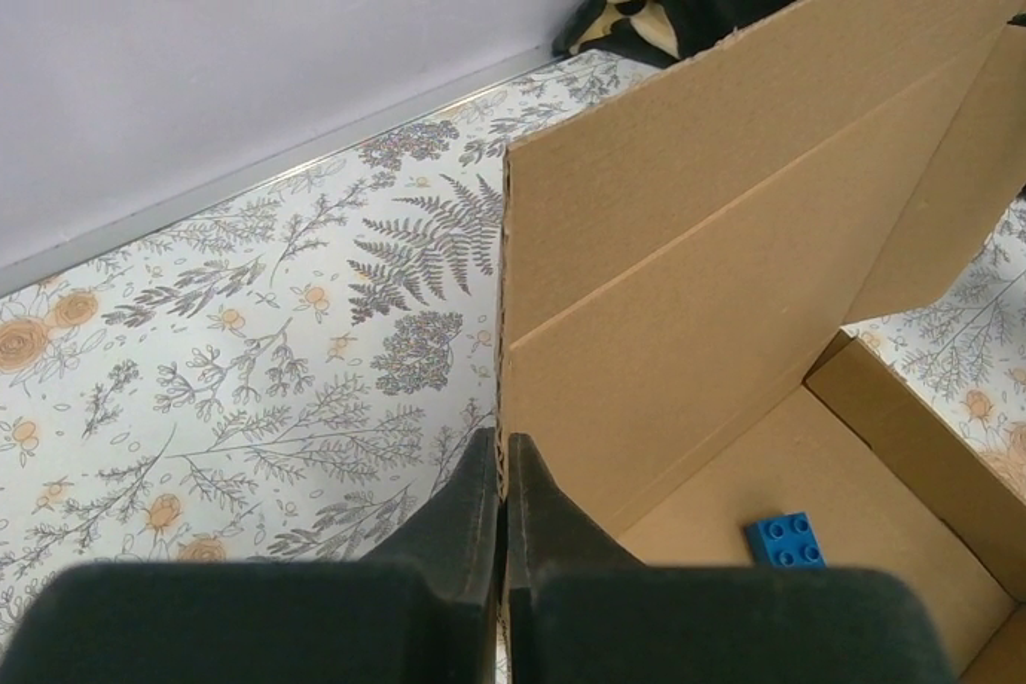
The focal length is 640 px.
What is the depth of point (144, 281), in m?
0.443
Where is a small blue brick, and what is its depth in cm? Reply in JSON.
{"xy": [784, 546], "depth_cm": 36.7}
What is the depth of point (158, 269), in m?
0.447
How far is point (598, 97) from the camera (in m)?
0.546
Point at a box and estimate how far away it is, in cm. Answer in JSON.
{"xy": [762, 204], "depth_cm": 18.8}
